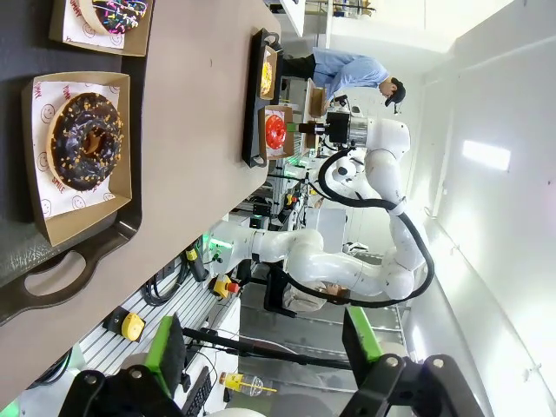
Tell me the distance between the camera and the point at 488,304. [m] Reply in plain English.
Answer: About 2.18m.
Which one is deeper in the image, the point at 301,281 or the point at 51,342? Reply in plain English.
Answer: The point at 301,281, it's more distant.
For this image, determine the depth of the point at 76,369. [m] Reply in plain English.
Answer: About 0.44m.
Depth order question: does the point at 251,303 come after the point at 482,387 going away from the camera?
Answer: Yep
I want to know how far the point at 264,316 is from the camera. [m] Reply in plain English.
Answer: Roughly 4.23m from the viewpoint.
